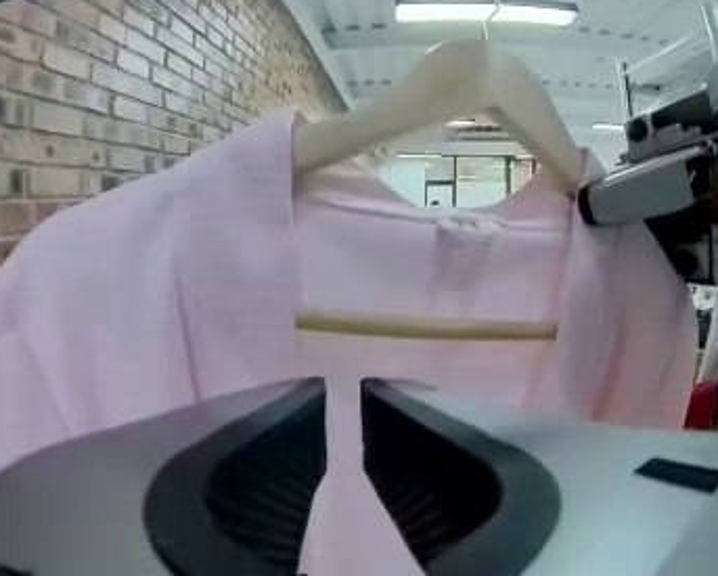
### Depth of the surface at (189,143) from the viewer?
The camera is 86.1 centimetres from the surface at (189,143).

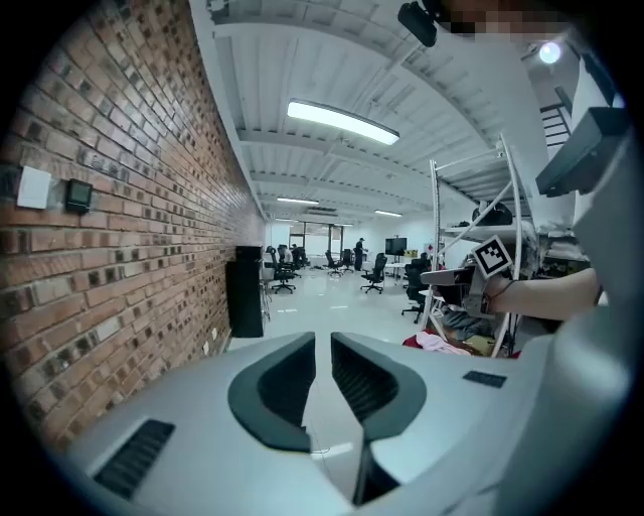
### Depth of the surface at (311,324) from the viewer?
The camera is 272.1 centimetres from the surface at (311,324).

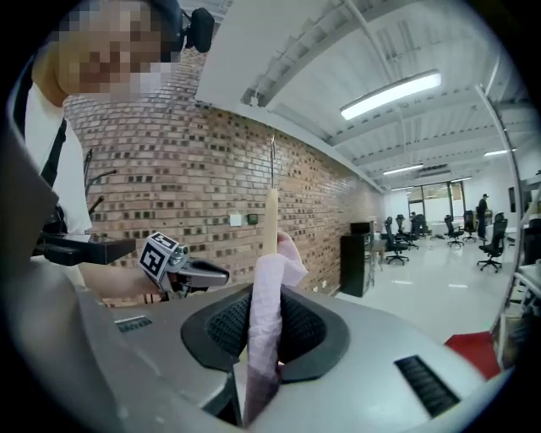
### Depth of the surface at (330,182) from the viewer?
The camera is 216.1 centimetres from the surface at (330,182).

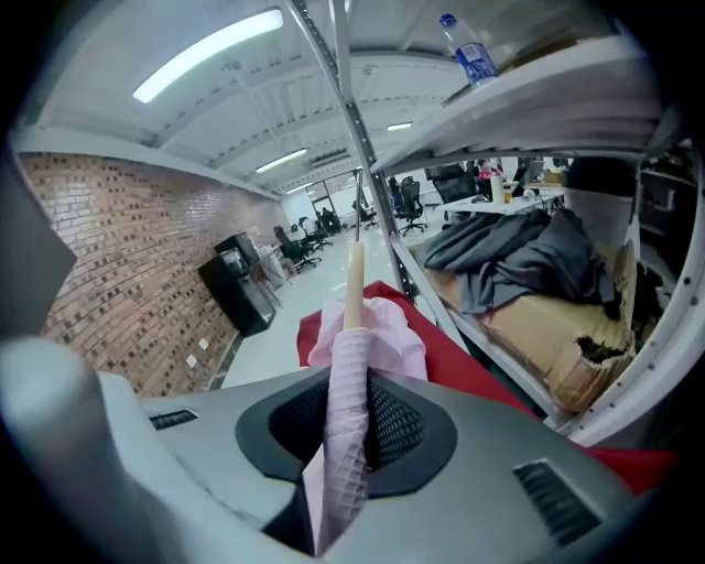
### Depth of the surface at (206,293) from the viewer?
The camera is 178.0 centimetres from the surface at (206,293).

